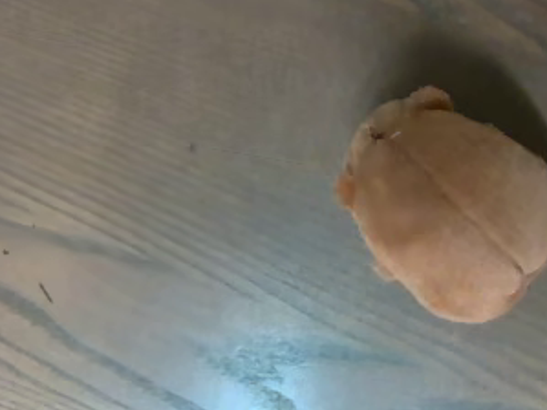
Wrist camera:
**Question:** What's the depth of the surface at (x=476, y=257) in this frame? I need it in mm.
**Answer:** 246 millimetres

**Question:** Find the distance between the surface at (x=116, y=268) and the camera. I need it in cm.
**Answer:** 35.3 centimetres

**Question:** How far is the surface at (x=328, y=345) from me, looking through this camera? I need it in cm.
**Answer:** 33.0 centimetres

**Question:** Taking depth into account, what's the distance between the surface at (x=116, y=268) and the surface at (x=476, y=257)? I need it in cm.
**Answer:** 20.8 centimetres

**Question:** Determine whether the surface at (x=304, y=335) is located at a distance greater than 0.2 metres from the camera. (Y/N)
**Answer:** Y

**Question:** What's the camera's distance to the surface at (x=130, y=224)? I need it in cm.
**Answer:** 35.2 centimetres

